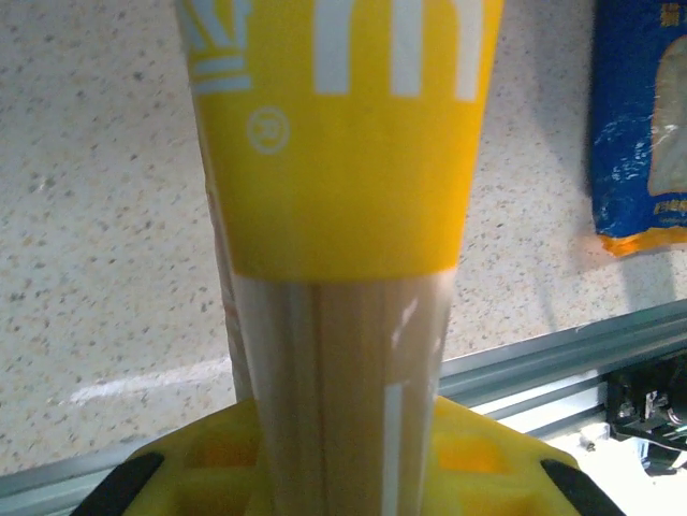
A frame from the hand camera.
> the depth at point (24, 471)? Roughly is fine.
~21 centimetres
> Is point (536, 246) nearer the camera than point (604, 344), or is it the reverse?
point (536, 246)
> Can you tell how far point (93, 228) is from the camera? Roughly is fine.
~21 centimetres
